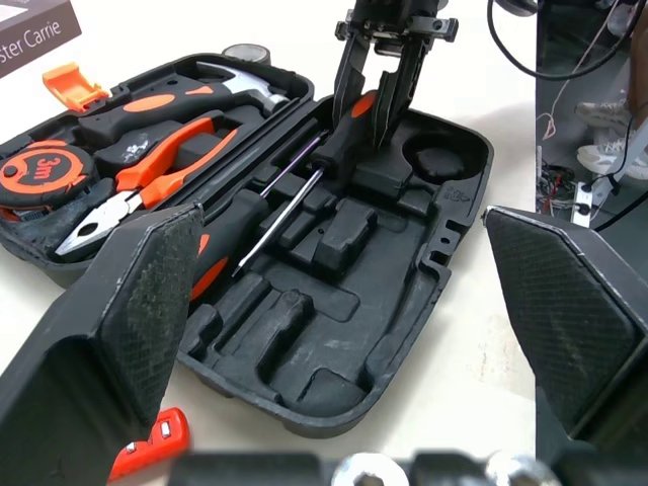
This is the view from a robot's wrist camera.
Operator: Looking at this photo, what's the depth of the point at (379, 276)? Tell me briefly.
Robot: About 230 mm from the camera.
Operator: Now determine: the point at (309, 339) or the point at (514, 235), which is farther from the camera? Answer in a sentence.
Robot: It would be the point at (309, 339).
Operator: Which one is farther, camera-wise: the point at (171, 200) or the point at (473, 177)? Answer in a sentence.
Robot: It's the point at (473, 177).
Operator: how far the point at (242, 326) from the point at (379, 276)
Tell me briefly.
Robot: Just about 82 mm.
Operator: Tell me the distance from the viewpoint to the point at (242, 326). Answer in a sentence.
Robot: It's 199 mm away.
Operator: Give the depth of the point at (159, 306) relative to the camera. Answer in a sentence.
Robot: I'd estimate 72 mm.
